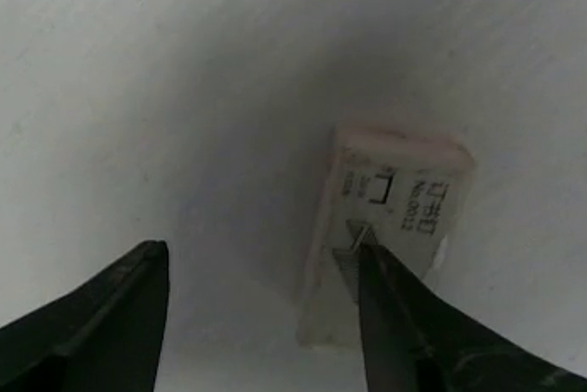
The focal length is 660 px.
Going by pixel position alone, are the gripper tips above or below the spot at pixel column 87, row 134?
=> below
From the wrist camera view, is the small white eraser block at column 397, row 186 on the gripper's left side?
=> no
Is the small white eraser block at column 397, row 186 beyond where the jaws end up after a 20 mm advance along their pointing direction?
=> no
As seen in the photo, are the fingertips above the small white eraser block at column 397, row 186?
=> no
